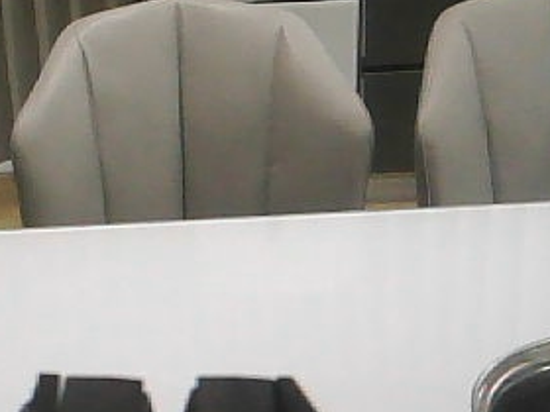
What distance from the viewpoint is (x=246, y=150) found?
1.270m

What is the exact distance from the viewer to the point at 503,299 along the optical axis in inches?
28.55

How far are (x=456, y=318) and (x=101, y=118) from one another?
0.660 meters

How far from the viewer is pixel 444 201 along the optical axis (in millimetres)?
1223

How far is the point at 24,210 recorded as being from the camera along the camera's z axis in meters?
1.156

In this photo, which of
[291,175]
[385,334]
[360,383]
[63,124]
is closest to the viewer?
[360,383]

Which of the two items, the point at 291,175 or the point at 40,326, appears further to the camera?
the point at 291,175

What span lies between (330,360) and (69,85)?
0.679 m

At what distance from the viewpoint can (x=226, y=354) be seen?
25.08 inches

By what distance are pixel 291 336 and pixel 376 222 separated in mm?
264

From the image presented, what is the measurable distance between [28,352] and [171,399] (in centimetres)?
12.3

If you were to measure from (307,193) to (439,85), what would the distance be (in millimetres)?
210

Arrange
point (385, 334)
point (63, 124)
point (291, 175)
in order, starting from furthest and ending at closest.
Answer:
point (291, 175) → point (63, 124) → point (385, 334)

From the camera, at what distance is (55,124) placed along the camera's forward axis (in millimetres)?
1161

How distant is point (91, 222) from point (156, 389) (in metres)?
0.642

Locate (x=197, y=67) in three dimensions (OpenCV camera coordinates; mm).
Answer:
(-102, -183, 1277)

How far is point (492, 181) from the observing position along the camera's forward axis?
130.1cm

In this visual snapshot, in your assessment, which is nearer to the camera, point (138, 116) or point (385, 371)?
point (385, 371)

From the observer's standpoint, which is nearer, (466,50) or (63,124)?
(63,124)

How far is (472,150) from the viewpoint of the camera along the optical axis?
125.8 centimetres

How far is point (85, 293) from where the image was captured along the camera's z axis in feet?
2.439

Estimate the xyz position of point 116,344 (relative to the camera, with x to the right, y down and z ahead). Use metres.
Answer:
(-0.108, 0.095, 0.654)

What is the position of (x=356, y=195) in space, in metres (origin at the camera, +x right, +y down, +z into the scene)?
(0.100, -0.013, 1.221)
